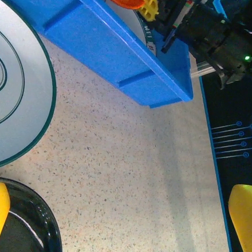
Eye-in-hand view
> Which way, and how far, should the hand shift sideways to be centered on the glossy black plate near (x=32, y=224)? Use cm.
left by 7.8 centimeters
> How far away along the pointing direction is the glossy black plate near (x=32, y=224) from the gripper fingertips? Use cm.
6.6 centimeters
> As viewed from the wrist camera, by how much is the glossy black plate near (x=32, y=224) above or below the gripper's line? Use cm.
down by 10.9 centimeters
